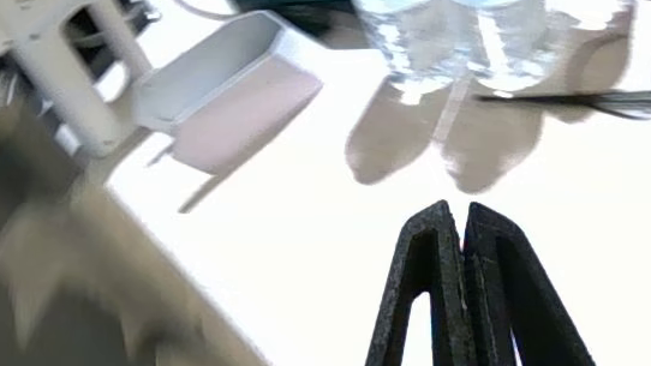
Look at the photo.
Roughly how far is pixel (521, 181) from pixel (646, 275) in the actual scene? Use meters. Just the number. Answer: 0.108
Check whether pixel (233, 51) lies at a greater depth than pixel (646, 275). Answer: yes
Say how far pixel (344, 162) is from pixel (186, 90). Use meters. Just the number. Answer: 0.179
Measure the straight-line distance from pixel (494, 77) to pixel (589, 148). Use meters. Just the number. Answer: 0.096
Pixel (344, 162) — depth? Use meters. Just the number. Answer: 0.579
From the camera's point of view, is pixel (186, 90) more than 0.5 m away? Answer: yes
